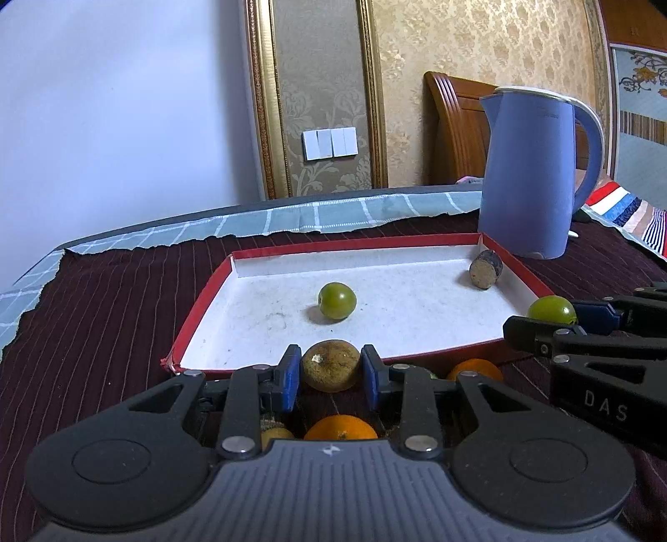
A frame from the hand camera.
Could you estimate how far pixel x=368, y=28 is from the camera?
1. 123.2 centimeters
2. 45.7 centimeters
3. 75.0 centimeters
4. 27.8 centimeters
3.
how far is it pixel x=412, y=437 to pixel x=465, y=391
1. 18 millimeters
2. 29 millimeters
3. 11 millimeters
2.
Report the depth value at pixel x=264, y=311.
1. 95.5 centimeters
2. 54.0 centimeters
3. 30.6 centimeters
3.
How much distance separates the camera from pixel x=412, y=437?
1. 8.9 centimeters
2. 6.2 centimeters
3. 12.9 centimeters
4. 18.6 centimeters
2.
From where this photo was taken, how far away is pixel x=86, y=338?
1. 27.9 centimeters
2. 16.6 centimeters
1.
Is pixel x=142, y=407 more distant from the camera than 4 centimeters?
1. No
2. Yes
2.
